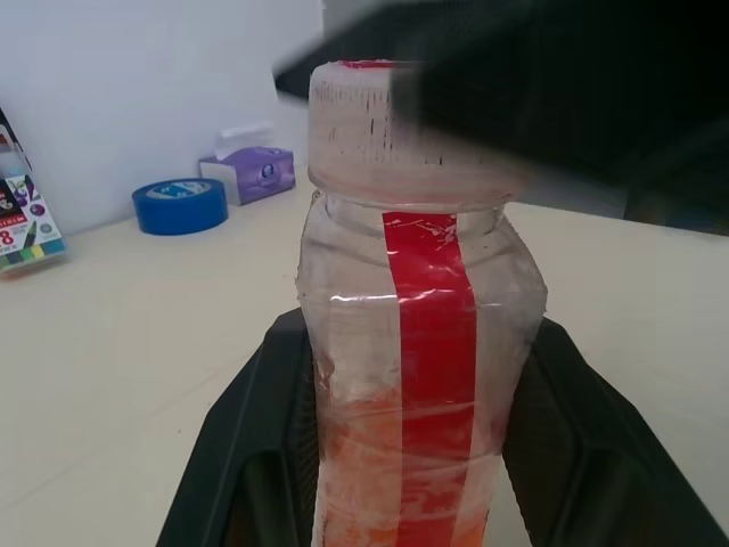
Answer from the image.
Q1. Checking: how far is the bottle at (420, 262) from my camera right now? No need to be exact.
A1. Roughly 6cm from the viewpoint.

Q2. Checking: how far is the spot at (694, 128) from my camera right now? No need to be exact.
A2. Roughly 6cm from the viewpoint.

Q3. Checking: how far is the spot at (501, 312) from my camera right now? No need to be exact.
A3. Roughly 6cm from the viewpoint.

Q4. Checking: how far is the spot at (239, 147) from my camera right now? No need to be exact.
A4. Roughly 69cm from the viewpoint.

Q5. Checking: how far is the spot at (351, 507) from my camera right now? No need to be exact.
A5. Roughly 8cm from the viewpoint.

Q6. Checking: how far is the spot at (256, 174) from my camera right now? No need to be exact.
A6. Roughly 68cm from the viewpoint.

